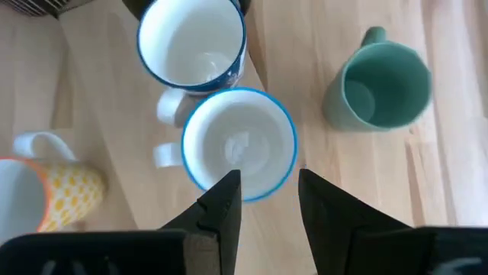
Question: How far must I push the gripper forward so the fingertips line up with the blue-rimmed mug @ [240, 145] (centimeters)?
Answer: roughly 7.5 centimeters

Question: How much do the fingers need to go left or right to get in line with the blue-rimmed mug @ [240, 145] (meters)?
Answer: left: 0.017 meters

